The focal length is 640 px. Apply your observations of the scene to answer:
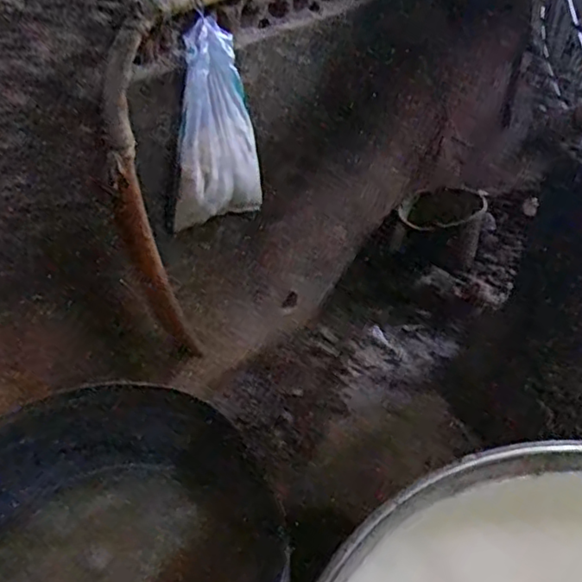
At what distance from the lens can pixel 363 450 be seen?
194.4 centimetres

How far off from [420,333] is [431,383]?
0.179m

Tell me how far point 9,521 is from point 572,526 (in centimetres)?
88.4

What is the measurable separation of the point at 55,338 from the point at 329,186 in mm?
993

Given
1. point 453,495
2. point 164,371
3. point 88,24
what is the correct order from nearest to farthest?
point 453,495, point 88,24, point 164,371

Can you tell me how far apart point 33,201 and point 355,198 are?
1116 mm

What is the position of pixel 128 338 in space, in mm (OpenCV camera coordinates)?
(-386, 112, 1520)

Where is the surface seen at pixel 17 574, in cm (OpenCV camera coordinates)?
(-45.7, 47.5, 107.0)

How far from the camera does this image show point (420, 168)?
84.62 inches

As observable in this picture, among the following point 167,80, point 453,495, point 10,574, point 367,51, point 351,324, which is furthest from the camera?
point 351,324

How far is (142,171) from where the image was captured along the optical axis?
1397mm

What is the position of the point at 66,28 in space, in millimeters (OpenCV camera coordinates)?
(-404, -473, 1162)

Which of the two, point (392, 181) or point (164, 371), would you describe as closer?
point (164, 371)

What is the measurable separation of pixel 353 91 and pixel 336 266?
21.64 inches

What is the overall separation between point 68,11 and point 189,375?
1.058 meters

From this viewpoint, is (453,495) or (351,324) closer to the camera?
(453,495)

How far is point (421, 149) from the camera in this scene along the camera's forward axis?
213.4 centimetres

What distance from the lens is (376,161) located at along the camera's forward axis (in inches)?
81.85

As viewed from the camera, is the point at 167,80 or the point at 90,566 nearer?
the point at 90,566

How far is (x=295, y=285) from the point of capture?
2.059 m

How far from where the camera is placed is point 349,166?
204.4 cm

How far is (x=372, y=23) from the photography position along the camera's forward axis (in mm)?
1854

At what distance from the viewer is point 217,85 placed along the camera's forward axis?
1.413 metres
